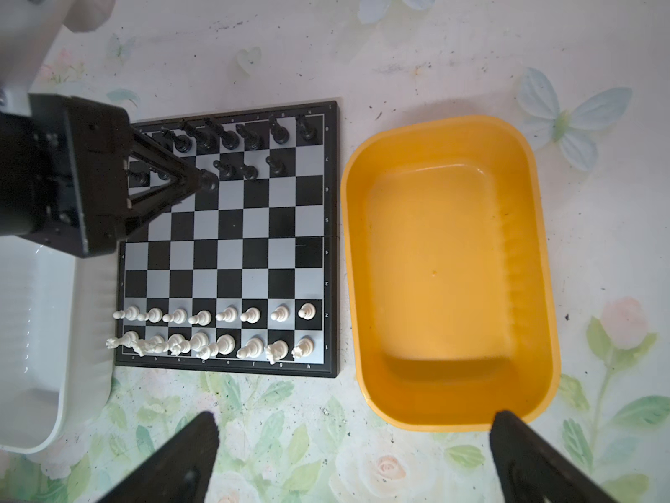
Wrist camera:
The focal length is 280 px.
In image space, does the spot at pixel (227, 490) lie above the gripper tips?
No
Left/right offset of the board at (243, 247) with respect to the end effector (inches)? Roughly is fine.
Left by 5in
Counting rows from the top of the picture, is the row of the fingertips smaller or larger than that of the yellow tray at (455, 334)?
Larger
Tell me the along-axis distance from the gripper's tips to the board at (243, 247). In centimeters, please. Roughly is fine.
~24cm
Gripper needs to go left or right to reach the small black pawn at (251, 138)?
Left
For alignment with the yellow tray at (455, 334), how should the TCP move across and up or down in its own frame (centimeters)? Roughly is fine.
Right by 11cm, down by 10cm
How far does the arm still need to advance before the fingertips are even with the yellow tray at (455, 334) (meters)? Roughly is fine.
~0.17m
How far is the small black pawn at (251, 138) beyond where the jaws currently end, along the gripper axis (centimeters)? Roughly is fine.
~28cm
